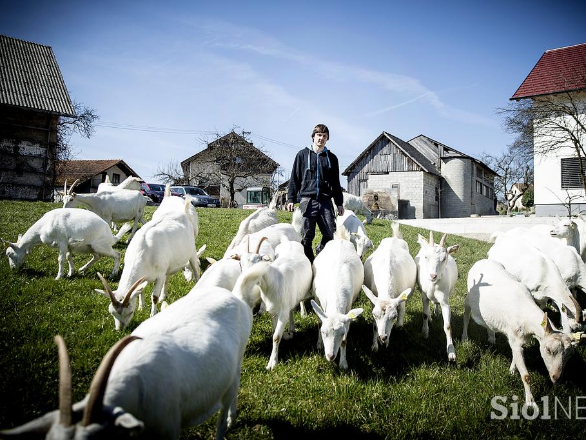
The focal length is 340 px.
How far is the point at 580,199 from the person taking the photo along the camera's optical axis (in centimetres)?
1795

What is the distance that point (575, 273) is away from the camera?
6.38 m

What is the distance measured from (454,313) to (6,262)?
916cm

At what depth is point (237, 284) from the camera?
3643 mm

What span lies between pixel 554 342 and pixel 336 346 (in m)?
2.43

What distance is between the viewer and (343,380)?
3.91 m

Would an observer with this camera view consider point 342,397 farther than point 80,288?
No

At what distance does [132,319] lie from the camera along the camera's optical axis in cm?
508

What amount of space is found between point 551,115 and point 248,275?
16.8m

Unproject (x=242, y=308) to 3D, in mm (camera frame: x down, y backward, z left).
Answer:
(775, -3040, 446)

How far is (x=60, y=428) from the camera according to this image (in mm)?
1578

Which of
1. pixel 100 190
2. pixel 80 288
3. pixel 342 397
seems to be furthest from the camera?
pixel 100 190

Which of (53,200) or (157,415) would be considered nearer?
(157,415)

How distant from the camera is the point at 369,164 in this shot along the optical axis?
34.0m

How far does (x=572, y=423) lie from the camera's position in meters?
3.43

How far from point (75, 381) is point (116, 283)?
364cm

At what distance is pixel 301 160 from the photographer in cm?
653

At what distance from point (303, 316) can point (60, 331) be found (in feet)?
11.4

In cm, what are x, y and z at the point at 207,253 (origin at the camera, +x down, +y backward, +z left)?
(91, -954, 234)

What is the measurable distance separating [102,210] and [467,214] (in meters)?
33.9

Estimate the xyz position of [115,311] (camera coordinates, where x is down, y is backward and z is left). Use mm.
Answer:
(1169, -4447, 2253)

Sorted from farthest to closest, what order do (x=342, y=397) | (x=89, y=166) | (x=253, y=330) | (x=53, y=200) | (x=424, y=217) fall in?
(x=89, y=166) > (x=424, y=217) > (x=53, y=200) > (x=253, y=330) > (x=342, y=397)

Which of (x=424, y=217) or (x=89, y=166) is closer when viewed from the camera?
(x=424, y=217)
